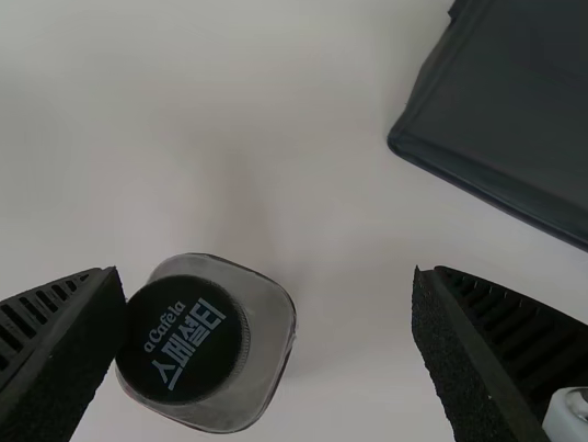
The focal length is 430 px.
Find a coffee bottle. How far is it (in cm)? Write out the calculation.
Pixel: (273, 320)
Opposite edges: (175, 420), (234, 263)
Size in the image = √((234 - 175)² + (420 - 263)²) = 168 px
Real size ≈ 6.1 cm
Distance = focal length · real size / size in the image = 430 · 6.1 / 168 = 15.6 cm
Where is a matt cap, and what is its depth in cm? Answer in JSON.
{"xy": [184, 364], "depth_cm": 12.1}
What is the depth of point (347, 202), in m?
0.31
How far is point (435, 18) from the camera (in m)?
0.34
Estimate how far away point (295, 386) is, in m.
0.28
